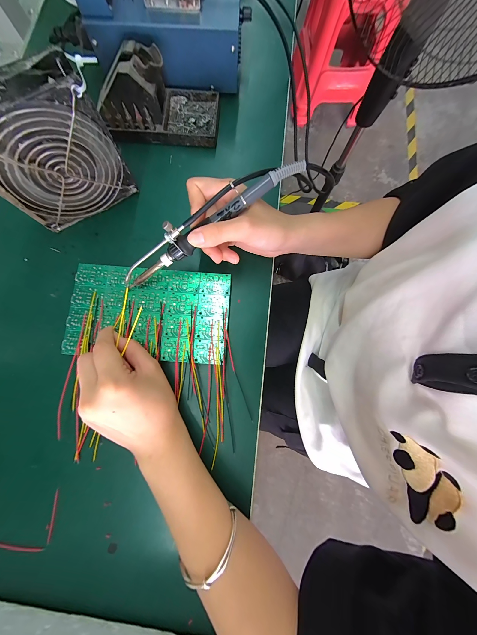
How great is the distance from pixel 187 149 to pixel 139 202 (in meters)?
0.101

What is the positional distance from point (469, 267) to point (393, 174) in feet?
4.765

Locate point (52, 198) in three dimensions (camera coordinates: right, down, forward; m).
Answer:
(-0.201, -0.129, 0.226)

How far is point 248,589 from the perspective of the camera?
0.169 meters

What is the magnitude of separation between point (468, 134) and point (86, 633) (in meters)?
2.231

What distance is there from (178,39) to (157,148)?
0.114 metres

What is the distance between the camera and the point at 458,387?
159 mm

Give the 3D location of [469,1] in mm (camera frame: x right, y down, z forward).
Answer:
(354, -490, 346)

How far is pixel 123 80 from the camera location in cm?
23.5

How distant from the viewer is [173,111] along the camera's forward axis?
0.298 m

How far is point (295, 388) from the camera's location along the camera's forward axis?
1.264 feet

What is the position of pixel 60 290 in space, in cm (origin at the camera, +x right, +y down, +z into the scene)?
(-21.3, -3.3, 25.3)

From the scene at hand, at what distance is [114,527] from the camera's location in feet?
0.860

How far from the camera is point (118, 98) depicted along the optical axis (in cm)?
25.0

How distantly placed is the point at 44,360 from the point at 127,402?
31.8 centimetres

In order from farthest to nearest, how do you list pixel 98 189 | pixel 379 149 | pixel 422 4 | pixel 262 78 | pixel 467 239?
pixel 379 149 → pixel 422 4 → pixel 262 78 → pixel 98 189 → pixel 467 239

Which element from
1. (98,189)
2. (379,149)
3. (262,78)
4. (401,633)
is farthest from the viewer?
(379,149)

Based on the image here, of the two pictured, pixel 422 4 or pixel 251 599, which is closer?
pixel 251 599

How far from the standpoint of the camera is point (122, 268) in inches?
9.74

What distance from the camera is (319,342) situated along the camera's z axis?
1.255 ft

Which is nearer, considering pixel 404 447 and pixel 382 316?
pixel 404 447

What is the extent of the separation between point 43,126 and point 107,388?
22.2 centimetres

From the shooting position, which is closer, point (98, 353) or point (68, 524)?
point (98, 353)
